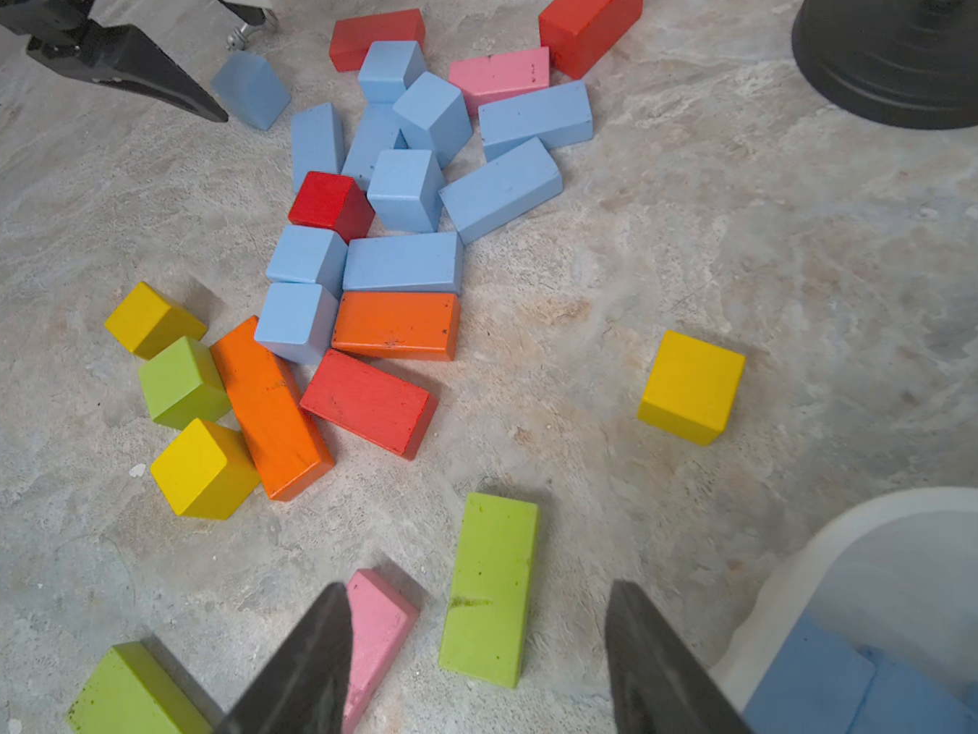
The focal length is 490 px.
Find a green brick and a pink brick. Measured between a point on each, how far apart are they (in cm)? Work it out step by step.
Green brick: pixel (492, 587), depth ≈ 18.9 cm
Pink brick: pixel (380, 632), depth ≈ 19.3 cm
Offset in the image plane ≈ 4.8 cm
Depth offset = 19.3 − 18.9 = 0.4 cm
Total distance = √(offset in the image plane² + depth offset²) = √(4.8² + 0.4²) = 4.8 cm
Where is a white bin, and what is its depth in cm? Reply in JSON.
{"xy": [932, 505], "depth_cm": 12.7}
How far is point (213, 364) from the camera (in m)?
0.258
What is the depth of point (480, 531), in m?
0.197
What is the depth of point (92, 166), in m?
0.373
